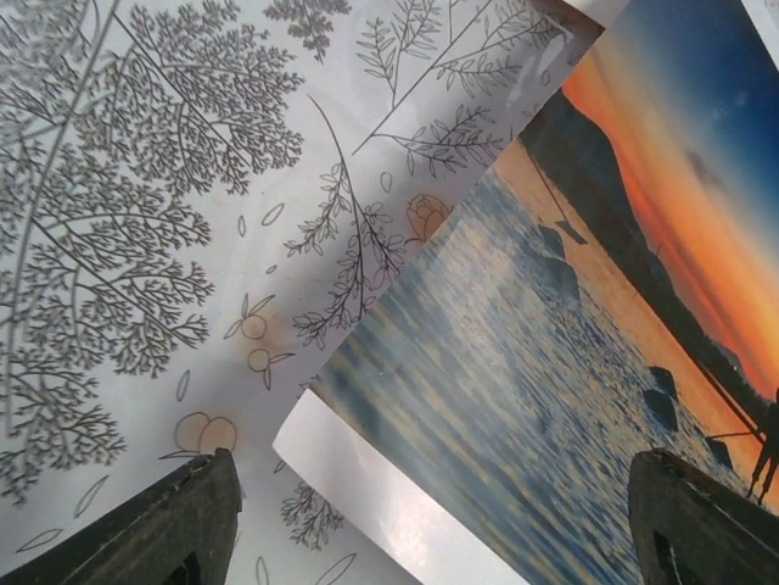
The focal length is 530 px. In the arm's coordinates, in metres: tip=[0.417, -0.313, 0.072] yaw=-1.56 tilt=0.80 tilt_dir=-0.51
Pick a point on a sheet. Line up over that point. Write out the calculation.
Sheet: at (661, 297)
Where the gripper would land: (375, 469)
Error right in the picture ≈ 0.110 m
Error up in the picture ≈ 0.052 m
Picture right, in the arm's axes = (cos(yaw), sin(yaw)) = (cos(-1.56), sin(-1.56)) = (0.011, -1.000)
Picture up, in the arm's axes = (-sin(yaw), cos(yaw)) = (1.000, 0.011)
Move = error right · picture right + error up · picture up = 0.110 · (0.011, -1.000) + 0.052 · (1.000, 0.011) = (0.053, -0.109) m
Goal = tip + move = (0.417, -0.313) + (0.053, -0.109) = (0.470, -0.422) m
Length of the move = √(0.053² + (-0.109)²) = 0.121 m
Lined up to begin with (within 0.02 m)? 0.121 ≥ 0.02, so no
